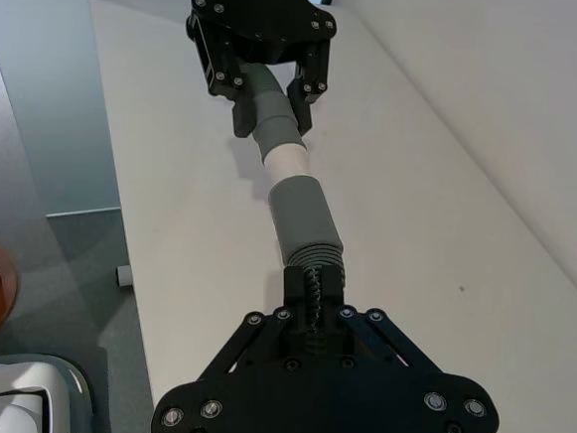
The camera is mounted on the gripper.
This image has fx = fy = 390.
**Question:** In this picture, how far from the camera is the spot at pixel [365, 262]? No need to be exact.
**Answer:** about 401 mm

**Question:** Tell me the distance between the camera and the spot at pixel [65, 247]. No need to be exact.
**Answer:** about 1155 mm

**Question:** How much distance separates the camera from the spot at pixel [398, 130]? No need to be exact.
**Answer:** about 538 mm

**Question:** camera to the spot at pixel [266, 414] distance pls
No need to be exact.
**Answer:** about 107 mm

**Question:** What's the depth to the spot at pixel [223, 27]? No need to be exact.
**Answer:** about 230 mm

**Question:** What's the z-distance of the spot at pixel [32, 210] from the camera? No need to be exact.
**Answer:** about 1217 mm

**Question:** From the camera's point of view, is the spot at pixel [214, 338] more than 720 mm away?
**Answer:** no

